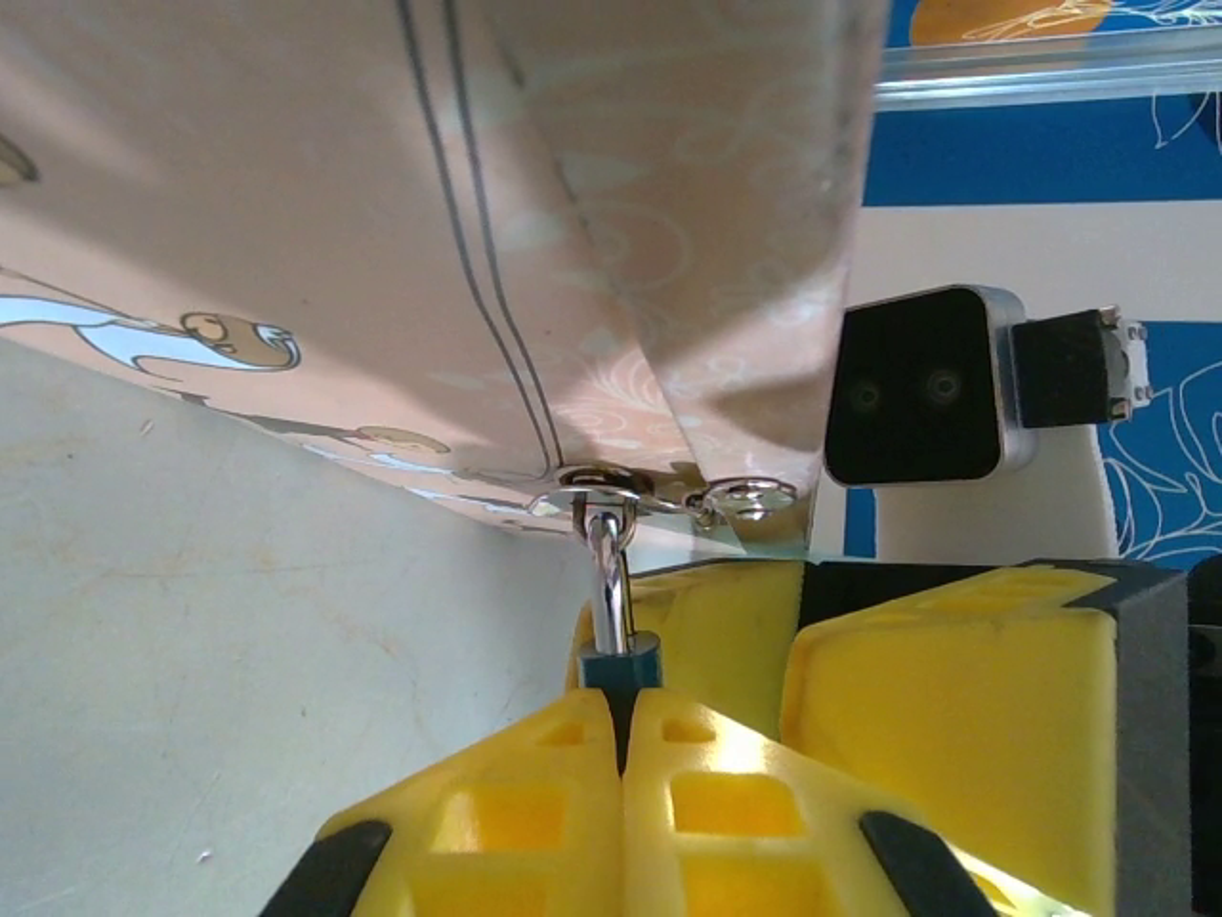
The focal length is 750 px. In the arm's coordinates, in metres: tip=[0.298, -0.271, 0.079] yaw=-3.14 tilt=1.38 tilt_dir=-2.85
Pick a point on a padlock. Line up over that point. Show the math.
Padlock: at (621, 665)
Going straight down, the gripper lands at: (624, 736)
Error right in the picture: about 0.002 m
Error up in the picture: about 0.008 m
Picture right, in the arm's axes = (cos(yaw), sin(yaw)) = (cos(-3.14), sin(-3.14)) = (-1.000, -0.002)
Picture up, in the arm's axes = (-sin(yaw), cos(yaw)) = (0.002, -1.000)
Move = error right * picture right + error up * picture up = 0.002 * (-1.000, -0.002) + 0.008 * (0.002, -1.000) = (-0.002, -0.008) m
Target = tip + move = (0.298, -0.271) + (-0.002, -0.008) = (0.296, -0.279) m
Distance to move = sqrt((-0.002)^2 + (-0.008)^2) = 0.008 m
Lined up to begin with (within 0.02 m)? 0.008 < 0.02, so yes
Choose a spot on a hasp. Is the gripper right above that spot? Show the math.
Hasp: at (615, 490)
Going straight down, the gripper lands at: (624, 736)
Error right in the picture: about 0.020 m
Error up in the picture: about 0.027 m
Picture right, in the arm's axes = (cos(yaw), sin(yaw)) = (cos(-3.14), sin(-3.14)) = (-1.000, -0.002)
Picture up, in the arm's axes = (-sin(yaw), cos(yaw)) = (0.002, -1.000)
Move = error right * picture right + error up * picture up = 0.020 * (-1.000, -0.002) + 0.027 * (0.002, -1.000) = (-0.020, -0.027) m
Target = tip + move = (0.298, -0.271) + (-0.020, -0.027) = (0.278, -0.298) m
Distance to move = sqrt((-0.020)^2 + (-0.027)^2) = 0.034 m
Lined up (within 0.02 m)? 0.034 >= 0.02, so no
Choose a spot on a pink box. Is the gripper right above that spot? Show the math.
Pink box: at (631, 213)
Going straight down, the gripper lands at: (624, 736)
Error right in the picture: about -0.034 m
Error up in the picture: about 0.057 m
Picture right, in the arm's axes = (cos(yaw), sin(yaw)) = (cos(-3.14), sin(-3.14)) = (-1.000, -0.002)
Picture up, in the arm's axes = (-sin(yaw), cos(yaw)) = (0.002, -1.000)
Move = error right * picture right + error up * picture up = -0.034 * (-1.000, -0.002) + 0.057 * (0.002, -1.000) = (0.034, -0.057) m
Target = tip + move = (0.298, -0.271) + (0.034, -0.057) = (0.332, -0.328) m
Distance to move = sqrt(0.034^2 + (-0.057)^2) = 0.066 m
Lined up (within 0.02 m)? 0.066 >= 0.02, so no
